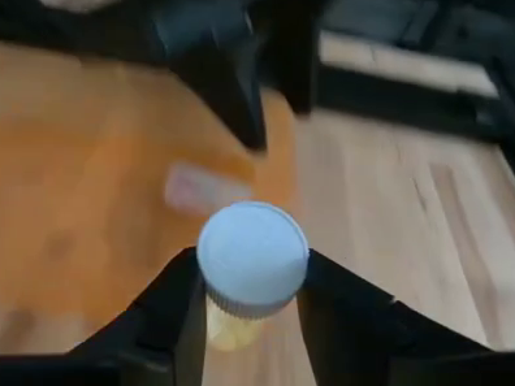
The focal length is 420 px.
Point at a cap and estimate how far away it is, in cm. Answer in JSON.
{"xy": [254, 250], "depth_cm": 9.7}
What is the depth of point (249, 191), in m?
0.317
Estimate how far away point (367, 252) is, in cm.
32.4
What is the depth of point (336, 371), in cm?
7.8
